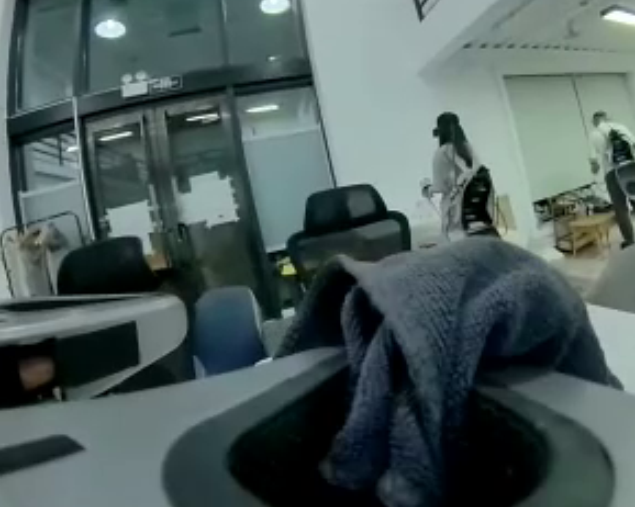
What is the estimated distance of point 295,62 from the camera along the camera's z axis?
10.762 feet

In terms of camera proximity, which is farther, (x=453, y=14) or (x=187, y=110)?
(x=187, y=110)

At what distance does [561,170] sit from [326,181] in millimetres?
3227

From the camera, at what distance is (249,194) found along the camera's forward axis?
3420 millimetres

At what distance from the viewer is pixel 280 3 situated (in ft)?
10.66

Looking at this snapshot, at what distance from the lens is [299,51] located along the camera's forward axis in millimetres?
3329

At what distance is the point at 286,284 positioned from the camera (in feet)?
11.81

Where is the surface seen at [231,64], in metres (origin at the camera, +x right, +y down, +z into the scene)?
(-0.988, -1.939, 3.204)

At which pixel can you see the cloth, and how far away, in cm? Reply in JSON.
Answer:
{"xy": [427, 356], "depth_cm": 8.0}

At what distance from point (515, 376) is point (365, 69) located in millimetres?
3677

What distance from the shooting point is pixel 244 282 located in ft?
11.71

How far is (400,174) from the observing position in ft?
10.87

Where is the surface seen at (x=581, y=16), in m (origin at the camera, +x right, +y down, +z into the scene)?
(2.741, -2.498, 2.227)

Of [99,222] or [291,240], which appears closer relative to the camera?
[291,240]

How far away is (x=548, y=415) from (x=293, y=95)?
3.80 m

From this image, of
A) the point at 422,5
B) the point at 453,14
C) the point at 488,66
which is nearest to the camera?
the point at 453,14

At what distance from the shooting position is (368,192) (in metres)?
1.37

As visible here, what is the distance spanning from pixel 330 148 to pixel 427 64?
1.41 metres
